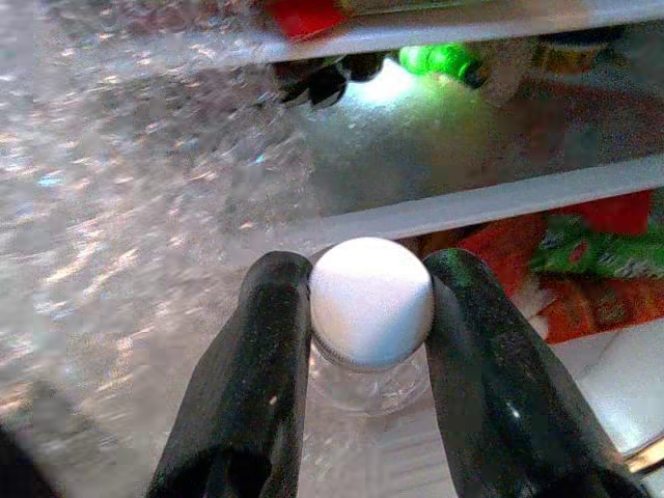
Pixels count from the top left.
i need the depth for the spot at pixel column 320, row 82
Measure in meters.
0.463m.
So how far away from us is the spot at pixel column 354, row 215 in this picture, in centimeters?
The depth is 36.0cm.
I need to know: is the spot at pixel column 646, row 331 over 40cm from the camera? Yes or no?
yes
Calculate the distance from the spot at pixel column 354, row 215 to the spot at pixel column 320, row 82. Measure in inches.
Around 7.4in, point to point.
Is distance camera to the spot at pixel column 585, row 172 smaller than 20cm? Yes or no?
no
